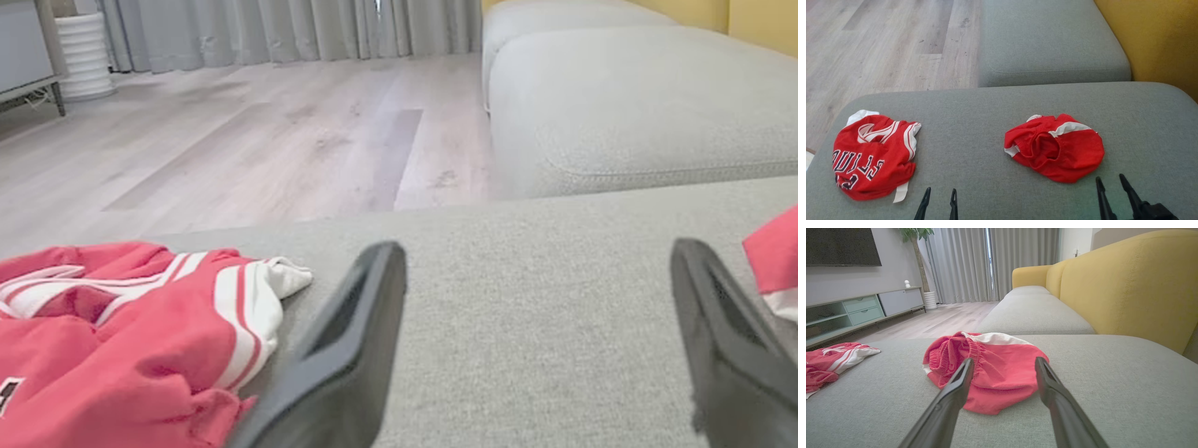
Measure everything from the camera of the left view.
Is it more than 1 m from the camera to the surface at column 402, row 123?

yes

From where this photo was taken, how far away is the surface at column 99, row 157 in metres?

2.30

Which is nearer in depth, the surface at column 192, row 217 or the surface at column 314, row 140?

surface at column 192, row 217

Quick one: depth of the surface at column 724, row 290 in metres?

0.09

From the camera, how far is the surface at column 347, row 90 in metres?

2.96

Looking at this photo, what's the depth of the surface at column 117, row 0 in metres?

3.83

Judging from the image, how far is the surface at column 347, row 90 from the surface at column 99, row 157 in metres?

1.04

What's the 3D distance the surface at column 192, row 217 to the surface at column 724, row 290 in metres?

1.67

